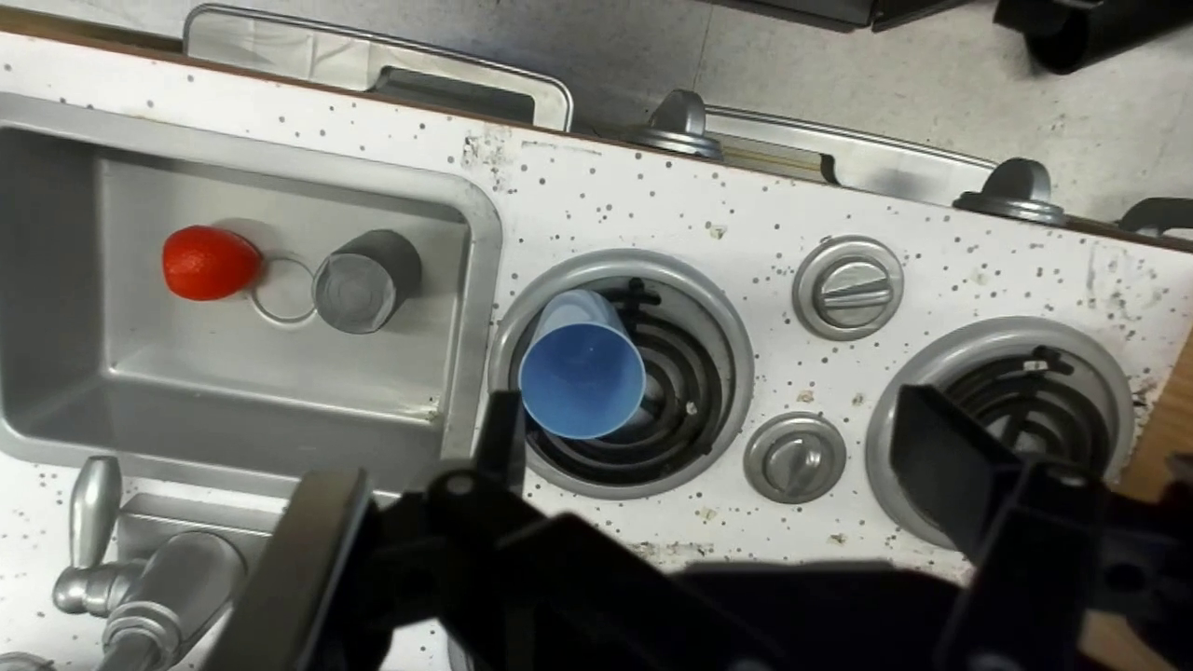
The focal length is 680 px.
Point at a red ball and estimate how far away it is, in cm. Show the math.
Location: (210, 265)
Endpoints: (214, 226), (214, 300)
Size in the image = 300 - 226 = 74 px
Actual size ≈ 4.0 cm
Distance = focal length · actual size / size in the image = 680 · 4.0 / 74 = 36.8 cm
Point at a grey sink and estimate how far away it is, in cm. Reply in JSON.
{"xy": [233, 359], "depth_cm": 41.3}
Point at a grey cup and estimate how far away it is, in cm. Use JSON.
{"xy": [359, 288], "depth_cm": 33.7}
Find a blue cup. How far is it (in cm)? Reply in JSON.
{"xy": [582, 382], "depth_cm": 26.0}
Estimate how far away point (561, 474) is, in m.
0.346
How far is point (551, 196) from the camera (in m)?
0.318
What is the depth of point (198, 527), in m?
0.358
